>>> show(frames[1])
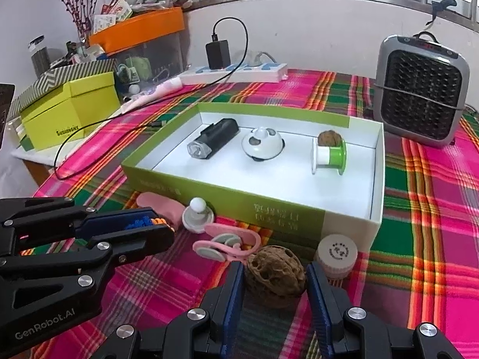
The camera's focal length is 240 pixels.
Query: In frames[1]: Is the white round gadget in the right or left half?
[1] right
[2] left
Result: [1]
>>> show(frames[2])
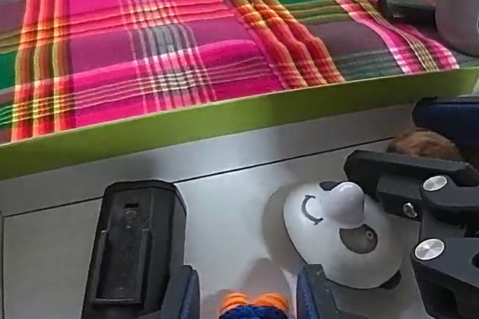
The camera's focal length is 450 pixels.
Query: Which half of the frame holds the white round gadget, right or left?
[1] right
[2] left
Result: [1]
